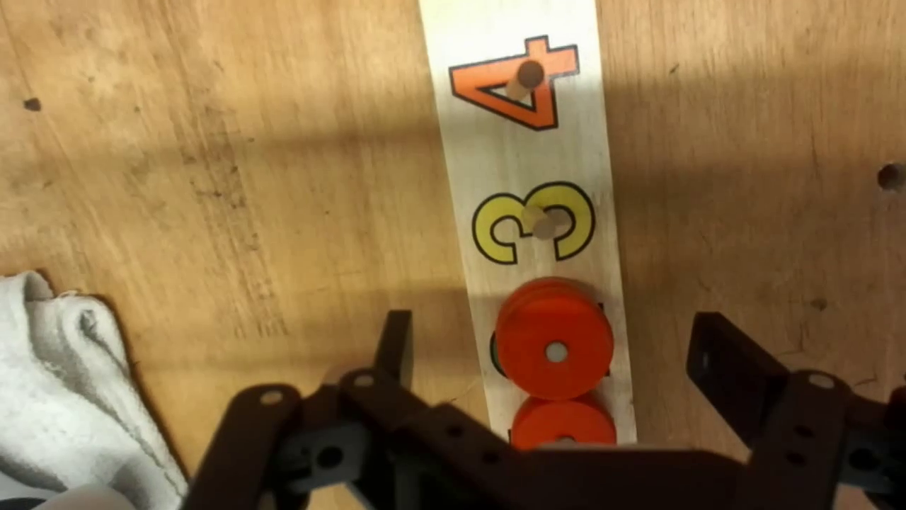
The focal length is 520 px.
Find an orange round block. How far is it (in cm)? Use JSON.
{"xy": [555, 335], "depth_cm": 16.3}
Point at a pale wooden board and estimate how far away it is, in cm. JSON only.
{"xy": [507, 158], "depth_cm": 17.8}
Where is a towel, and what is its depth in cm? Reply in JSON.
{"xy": [80, 434], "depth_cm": 20.7}
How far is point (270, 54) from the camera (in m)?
0.179
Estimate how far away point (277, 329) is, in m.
0.204
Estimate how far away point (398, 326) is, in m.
0.141
